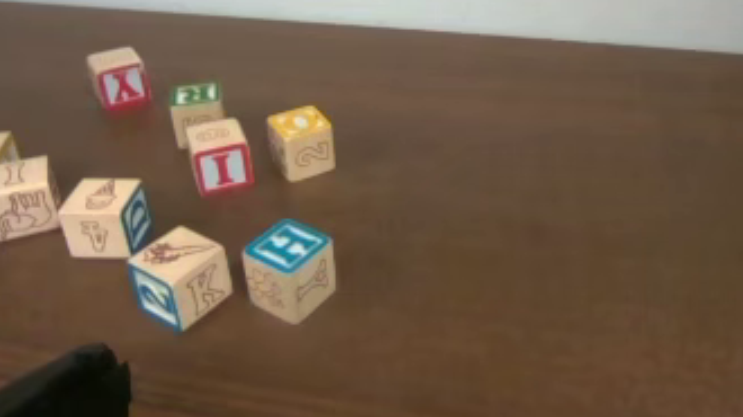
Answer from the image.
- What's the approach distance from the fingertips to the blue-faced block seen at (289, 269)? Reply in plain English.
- It's 19.2 cm.
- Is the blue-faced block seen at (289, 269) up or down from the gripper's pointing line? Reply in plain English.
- You'd move down.
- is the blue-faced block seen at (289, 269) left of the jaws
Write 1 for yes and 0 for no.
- 1
